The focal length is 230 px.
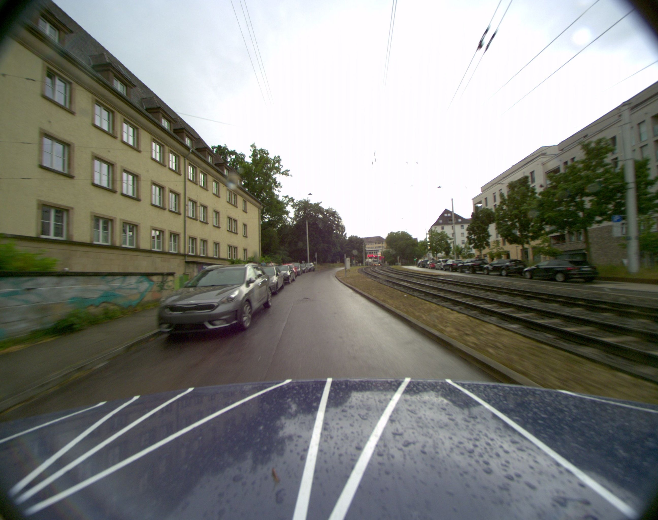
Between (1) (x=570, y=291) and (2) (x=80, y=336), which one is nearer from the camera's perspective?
(2) (x=80, y=336)

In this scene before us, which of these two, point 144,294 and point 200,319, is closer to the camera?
point 200,319

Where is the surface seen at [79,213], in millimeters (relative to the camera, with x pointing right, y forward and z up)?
(-14987, 13786, 2901)

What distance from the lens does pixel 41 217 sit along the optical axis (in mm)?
12077

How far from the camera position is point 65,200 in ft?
43.1

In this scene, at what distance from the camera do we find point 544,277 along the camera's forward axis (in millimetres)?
15965

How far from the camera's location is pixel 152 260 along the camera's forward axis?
18666 mm

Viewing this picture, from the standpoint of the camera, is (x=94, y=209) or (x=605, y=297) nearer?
(x=605, y=297)

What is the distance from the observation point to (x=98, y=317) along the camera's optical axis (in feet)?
19.2

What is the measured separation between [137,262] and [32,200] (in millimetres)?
6452

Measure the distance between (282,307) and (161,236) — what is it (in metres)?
17.4

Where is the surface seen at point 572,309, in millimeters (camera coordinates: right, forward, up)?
(7237, 6904, -1400)

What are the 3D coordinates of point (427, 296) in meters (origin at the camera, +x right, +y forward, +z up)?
(3.89, 9.30, -1.37)

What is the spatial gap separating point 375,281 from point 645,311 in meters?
10.7

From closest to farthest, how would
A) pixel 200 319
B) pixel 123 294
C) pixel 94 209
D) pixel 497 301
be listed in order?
pixel 200 319 → pixel 123 294 → pixel 497 301 → pixel 94 209

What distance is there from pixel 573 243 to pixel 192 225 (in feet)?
177

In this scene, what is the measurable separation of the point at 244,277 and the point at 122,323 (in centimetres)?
364

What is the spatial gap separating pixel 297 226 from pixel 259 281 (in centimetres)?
5376

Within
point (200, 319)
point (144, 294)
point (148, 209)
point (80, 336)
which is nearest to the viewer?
point (200, 319)

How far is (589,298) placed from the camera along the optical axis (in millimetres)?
8666

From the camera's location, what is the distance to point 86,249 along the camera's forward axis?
14.0 metres

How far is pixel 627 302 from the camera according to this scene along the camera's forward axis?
26.4 feet

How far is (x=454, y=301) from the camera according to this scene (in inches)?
361
